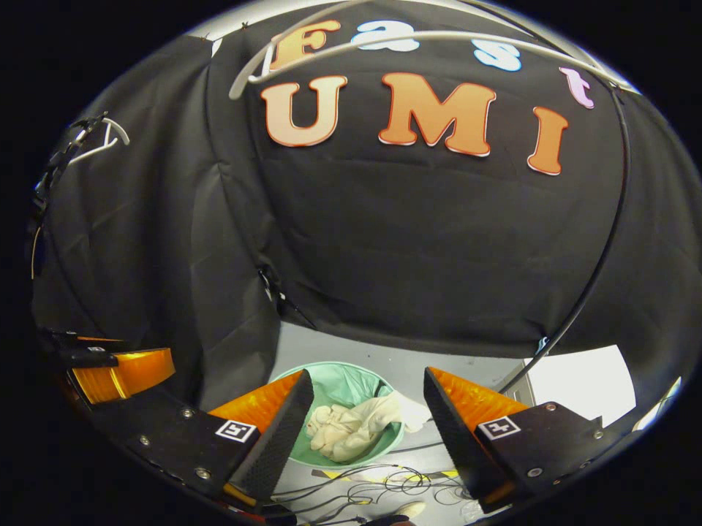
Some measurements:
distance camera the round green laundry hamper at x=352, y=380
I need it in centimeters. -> 62.9 centimeters
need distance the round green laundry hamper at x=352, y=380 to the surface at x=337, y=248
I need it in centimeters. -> 54.8 centimeters
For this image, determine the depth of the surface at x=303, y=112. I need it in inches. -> 25.9 inches
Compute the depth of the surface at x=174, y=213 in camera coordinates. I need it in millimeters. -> 687 millimeters
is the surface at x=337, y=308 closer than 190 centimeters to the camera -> Yes
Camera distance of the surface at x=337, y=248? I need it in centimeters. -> 91.0 centimeters
